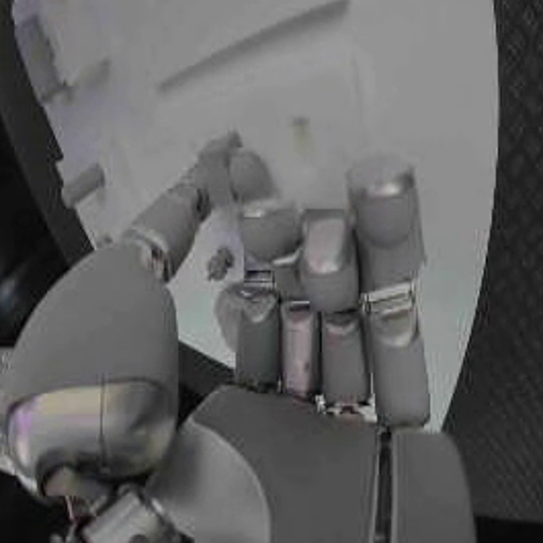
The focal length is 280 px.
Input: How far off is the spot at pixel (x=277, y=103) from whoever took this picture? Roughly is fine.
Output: 11 cm
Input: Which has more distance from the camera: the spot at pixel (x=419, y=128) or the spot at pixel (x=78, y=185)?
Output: the spot at pixel (x=78, y=185)
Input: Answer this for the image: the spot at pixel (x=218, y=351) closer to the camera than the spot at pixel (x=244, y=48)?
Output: nope
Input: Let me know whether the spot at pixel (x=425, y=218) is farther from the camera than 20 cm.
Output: nope
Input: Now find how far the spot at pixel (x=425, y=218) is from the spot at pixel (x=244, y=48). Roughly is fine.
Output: 10 cm
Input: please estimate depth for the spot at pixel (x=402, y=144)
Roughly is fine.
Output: 10 cm
